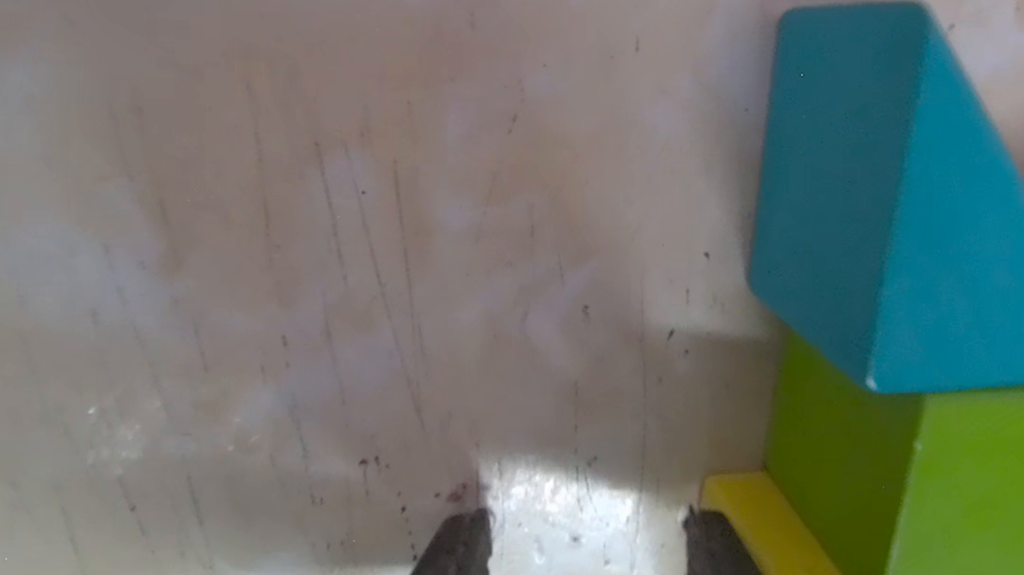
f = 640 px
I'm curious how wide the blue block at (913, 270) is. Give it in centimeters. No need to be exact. About 3 centimeters
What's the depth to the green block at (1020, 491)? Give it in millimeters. About 82 millimeters
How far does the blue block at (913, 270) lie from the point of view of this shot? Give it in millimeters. About 72 millimeters
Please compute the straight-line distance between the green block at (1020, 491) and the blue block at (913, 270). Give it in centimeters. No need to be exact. About 4 centimeters
